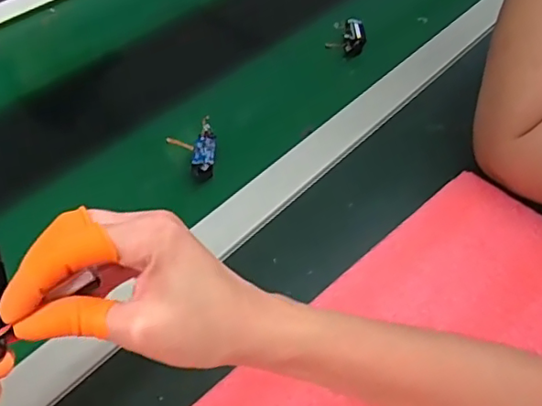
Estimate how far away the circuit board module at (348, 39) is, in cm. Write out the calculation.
Endpoints: (361, 20), (343, 56)
Real span: about 4.7 cm
Span in the image = sqrt((361 - 343)^2 + (56 - 20)^2) = 40 px
Focal length: about 570 px
Depth = focal length * real span / span in the image = 570 * 4.7 / 40 = 67.0 cm
